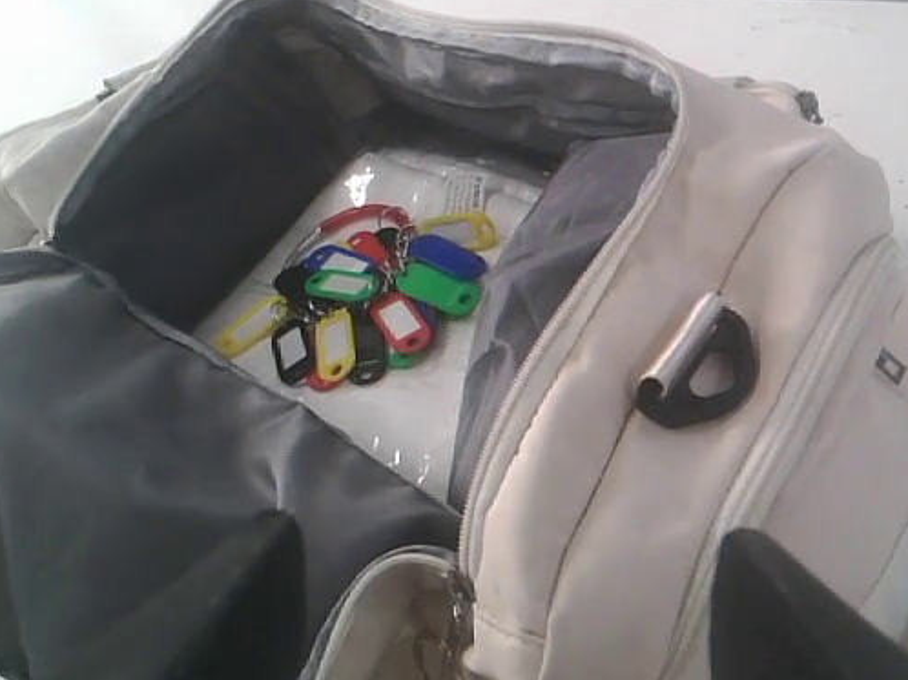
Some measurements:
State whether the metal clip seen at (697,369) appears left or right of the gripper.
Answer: right
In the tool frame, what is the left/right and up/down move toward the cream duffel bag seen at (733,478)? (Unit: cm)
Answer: 7.0 to the right; 6.1 down
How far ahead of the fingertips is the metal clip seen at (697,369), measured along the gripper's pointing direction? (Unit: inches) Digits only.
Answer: 6.7
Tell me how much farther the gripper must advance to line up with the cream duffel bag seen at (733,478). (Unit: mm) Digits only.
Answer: 142
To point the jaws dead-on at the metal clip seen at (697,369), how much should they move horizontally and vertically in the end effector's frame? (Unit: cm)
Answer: 6.3 to the right; 3.7 down
